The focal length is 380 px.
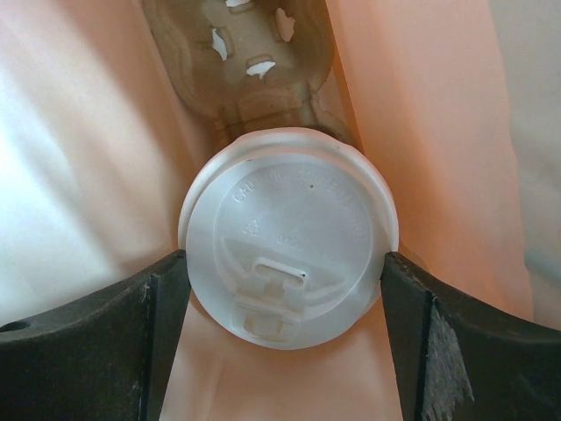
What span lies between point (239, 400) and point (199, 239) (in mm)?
77

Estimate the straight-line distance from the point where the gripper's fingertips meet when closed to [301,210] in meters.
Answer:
0.023

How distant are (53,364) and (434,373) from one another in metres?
0.079

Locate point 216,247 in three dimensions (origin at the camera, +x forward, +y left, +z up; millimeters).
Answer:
(141, 23, -14)

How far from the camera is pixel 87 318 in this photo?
0.266 ft

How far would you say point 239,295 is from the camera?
14.6 cm

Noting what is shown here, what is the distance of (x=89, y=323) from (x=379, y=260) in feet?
0.322

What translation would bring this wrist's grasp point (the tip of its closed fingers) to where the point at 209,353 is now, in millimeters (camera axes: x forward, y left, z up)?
(19, 33, -43)

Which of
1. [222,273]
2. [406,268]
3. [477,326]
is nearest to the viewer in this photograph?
[477,326]

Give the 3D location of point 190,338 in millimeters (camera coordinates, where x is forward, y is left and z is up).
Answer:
(164, 38, -55)

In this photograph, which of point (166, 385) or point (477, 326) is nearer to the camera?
point (477, 326)

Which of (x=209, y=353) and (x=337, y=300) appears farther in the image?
(x=209, y=353)

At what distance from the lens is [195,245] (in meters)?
0.141

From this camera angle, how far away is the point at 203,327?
16.6cm

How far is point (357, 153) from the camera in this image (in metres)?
0.132

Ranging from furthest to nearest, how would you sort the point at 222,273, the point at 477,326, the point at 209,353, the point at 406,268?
1. the point at 209,353
2. the point at 222,273
3. the point at 406,268
4. the point at 477,326

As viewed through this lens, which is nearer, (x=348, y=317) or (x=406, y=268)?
(x=406, y=268)

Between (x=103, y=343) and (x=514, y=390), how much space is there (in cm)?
7.9

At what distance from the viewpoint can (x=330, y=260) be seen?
5.63 inches

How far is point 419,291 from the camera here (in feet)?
0.323

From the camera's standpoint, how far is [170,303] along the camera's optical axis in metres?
0.123

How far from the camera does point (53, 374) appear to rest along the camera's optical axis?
66 mm

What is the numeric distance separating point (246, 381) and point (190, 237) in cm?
7.4

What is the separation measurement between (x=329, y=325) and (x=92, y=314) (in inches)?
3.55

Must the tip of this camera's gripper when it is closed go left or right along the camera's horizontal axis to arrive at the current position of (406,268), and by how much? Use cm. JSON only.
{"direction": "right", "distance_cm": 3.8}

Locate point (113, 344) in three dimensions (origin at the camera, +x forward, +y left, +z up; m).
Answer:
(0.087, 0.037, -0.030)

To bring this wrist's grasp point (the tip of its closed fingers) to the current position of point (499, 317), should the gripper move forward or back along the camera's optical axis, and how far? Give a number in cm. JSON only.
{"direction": "back", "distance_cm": 7.0}
